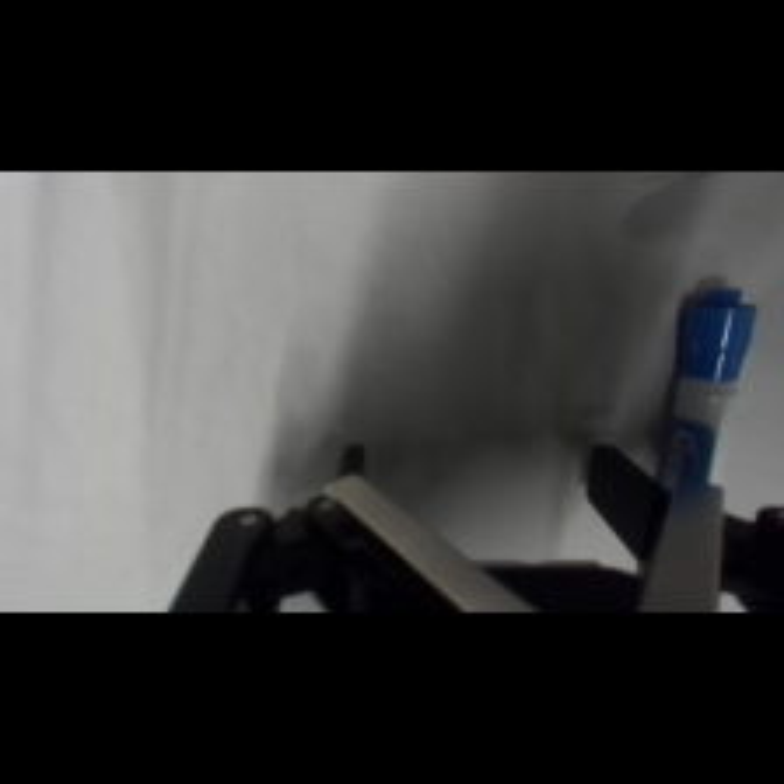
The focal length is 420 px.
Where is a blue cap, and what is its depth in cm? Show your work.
Pixel: (715, 330)
Endpoints: (717, 292), (717, 379)
Size in pixels = 379 - 292 = 87 px
Physical size ≈ 2.9 cm
Depth = focal length * physical size / size in pixels = 420 * 2.9 / 87 = 14.0 cm
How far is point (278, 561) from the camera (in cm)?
9.9
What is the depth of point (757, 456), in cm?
16.0
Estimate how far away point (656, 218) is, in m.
0.140
